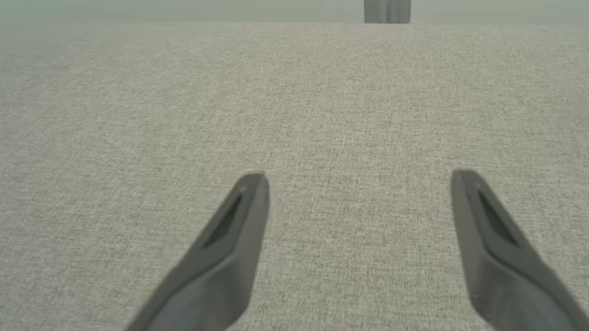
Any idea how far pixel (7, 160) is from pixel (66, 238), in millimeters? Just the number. 94
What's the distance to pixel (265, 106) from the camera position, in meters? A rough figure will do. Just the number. 0.31
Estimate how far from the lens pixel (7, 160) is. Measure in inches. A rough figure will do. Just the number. 12
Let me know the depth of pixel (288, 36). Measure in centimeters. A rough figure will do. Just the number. 41
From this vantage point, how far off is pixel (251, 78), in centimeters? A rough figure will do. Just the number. 34
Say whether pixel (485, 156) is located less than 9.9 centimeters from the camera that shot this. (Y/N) N
